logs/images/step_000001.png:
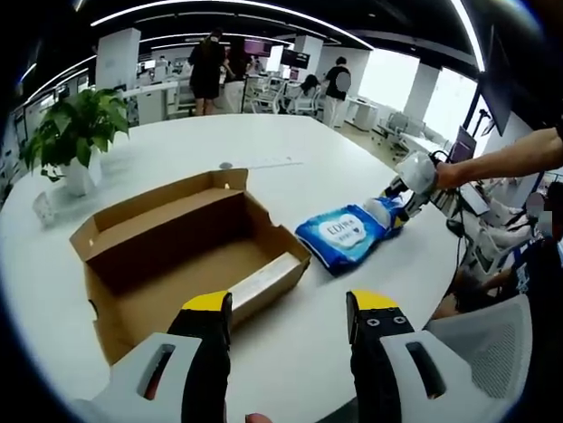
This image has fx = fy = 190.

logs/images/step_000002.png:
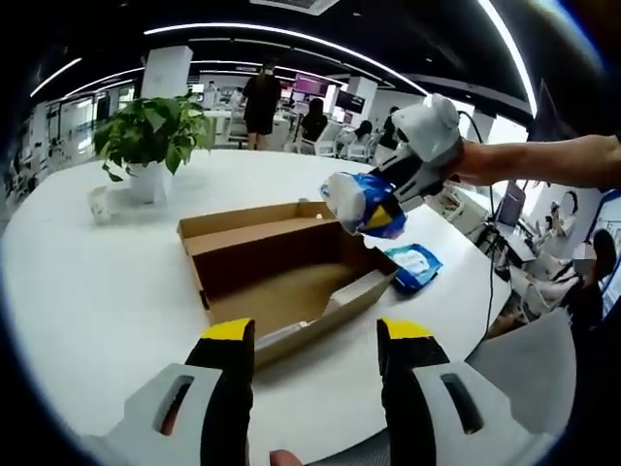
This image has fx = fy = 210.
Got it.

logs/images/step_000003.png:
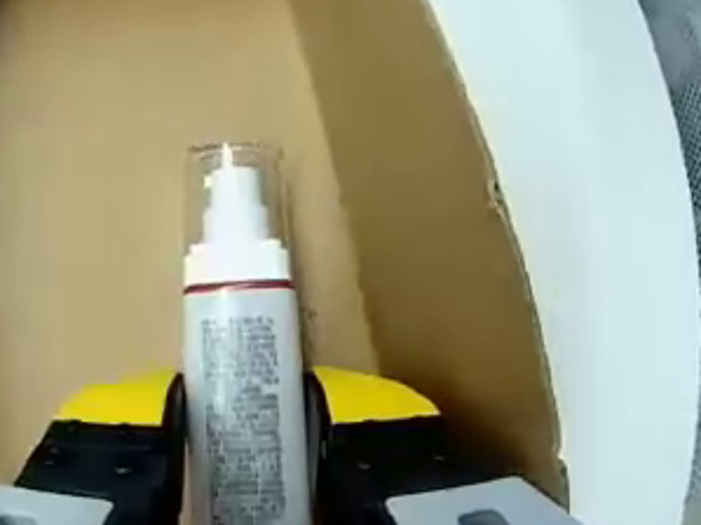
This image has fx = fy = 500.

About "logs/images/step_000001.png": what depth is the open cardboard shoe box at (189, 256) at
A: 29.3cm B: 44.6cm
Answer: A
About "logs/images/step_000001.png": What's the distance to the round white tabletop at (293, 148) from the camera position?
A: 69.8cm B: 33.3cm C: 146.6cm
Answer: A
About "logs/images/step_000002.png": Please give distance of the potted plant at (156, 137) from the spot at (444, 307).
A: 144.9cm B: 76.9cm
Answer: B
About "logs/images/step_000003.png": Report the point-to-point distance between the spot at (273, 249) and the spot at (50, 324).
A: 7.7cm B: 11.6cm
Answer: A
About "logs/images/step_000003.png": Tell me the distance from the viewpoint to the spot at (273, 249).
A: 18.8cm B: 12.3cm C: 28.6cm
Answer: B
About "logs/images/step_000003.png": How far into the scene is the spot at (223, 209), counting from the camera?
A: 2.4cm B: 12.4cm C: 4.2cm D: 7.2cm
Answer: B
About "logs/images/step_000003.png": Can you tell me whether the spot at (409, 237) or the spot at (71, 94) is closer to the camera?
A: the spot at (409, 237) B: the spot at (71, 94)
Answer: A
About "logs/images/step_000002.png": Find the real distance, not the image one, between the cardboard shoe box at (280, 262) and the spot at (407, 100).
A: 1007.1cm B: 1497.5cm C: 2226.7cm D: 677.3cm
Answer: D
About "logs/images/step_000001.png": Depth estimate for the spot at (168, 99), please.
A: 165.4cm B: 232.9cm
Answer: B
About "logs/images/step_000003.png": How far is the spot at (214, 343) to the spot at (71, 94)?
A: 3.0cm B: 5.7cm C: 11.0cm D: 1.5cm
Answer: C
